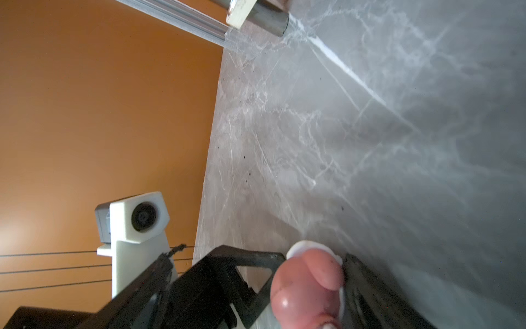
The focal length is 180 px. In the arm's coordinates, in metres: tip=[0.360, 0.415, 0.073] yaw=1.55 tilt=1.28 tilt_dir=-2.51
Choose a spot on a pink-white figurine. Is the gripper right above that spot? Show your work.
Pink-white figurine: pixel (307, 284)
Going straight down, the gripper lands at: (303, 261)
Gap right in the picture ≈ 0.010 m
Gap up in the picture ≈ -0.009 m
Picture right, in the arm's axes = (cos(yaw), sin(yaw)) = (cos(1.55), sin(1.55)) = (0.021, 1.000)
Picture up, in the arm's axes = (-sin(yaw), cos(yaw)) = (-1.000, 0.021)
Move = gap right × picture right + gap up × picture up = 0.010 × (0.021, 1.000) + (-0.009) × (-1.000, 0.021) = (0.009, 0.010) m
Target = tip + move = (0.360, 0.415) + (0.009, 0.010) = (0.369, 0.425) m
Length of the move = √(0.009² + 0.010²) = 0.013 m
Lined up (within 0.02 m)? 0.013 < 0.02, so yes
